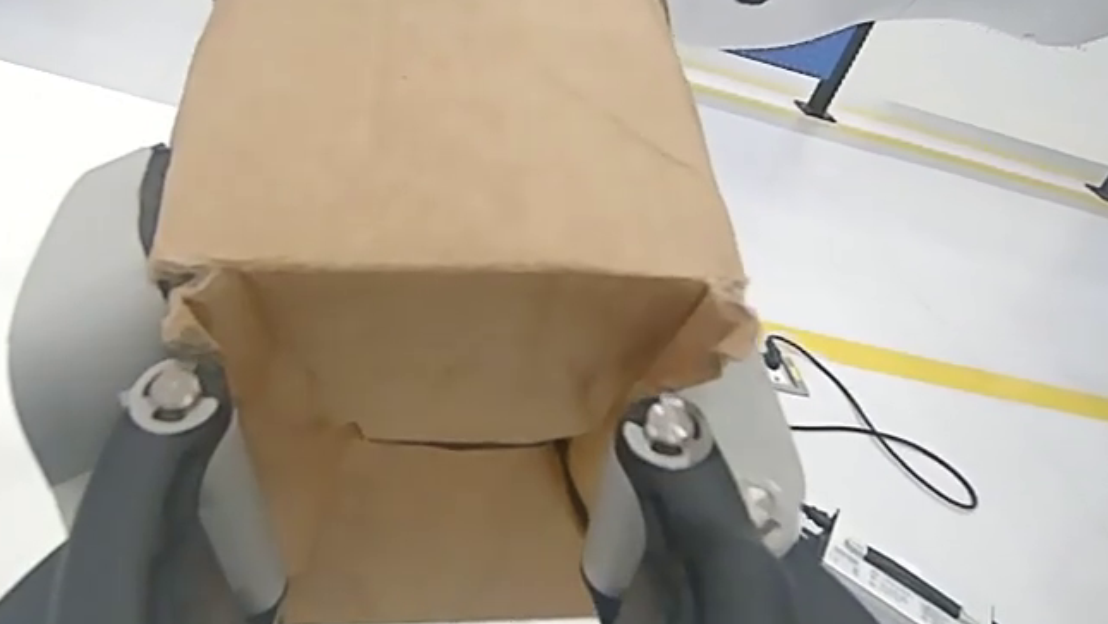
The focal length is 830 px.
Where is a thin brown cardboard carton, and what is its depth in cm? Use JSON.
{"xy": [449, 226], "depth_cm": 9.7}
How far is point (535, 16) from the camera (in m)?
0.123
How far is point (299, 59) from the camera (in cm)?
11.7
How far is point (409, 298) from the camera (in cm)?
9.7
